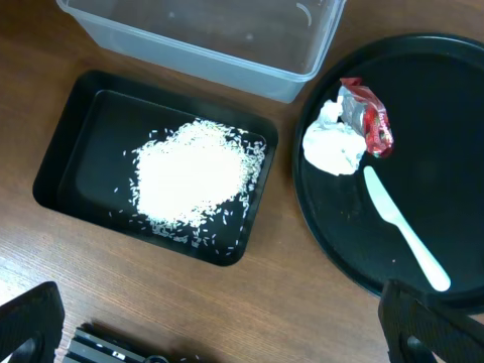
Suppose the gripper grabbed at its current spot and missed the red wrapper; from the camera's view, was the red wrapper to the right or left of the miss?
right

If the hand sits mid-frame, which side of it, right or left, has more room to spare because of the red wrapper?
left

